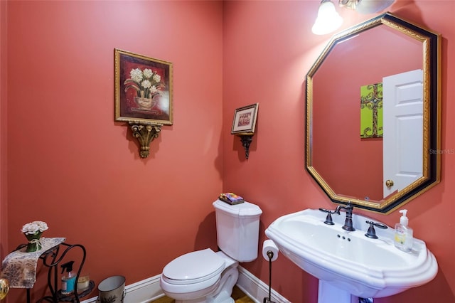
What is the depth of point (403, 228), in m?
0.857
